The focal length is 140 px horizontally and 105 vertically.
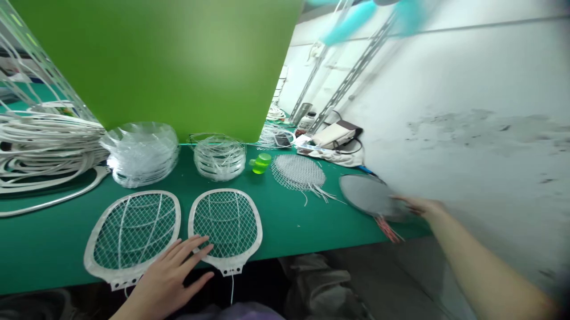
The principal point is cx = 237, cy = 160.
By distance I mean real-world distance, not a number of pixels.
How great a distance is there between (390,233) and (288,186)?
0.302 metres

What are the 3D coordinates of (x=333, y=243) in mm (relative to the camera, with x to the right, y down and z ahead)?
(238, 274, 344)

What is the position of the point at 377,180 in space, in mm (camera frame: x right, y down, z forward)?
(563, 112, 559)

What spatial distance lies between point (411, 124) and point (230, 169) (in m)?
0.657

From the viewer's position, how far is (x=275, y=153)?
0.646 m

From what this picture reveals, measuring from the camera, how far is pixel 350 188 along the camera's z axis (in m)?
0.507

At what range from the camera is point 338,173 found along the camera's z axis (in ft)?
1.889

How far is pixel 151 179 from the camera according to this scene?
438 millimetres

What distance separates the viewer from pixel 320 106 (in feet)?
2.874

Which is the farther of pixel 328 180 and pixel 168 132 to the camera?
pixel 328 180

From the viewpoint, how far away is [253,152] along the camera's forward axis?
0.646 meters

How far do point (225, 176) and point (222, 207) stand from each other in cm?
12.0

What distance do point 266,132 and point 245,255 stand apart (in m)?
0.648

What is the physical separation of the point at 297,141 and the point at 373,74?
0.441 metres

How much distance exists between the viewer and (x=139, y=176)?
420mm

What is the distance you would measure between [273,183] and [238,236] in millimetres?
238

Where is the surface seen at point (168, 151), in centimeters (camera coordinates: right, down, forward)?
(-21.4, -3.6, 43.2)

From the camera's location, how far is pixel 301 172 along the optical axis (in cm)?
54.6

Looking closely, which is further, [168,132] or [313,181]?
[313,181]

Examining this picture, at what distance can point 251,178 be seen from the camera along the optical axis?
19.84 inches
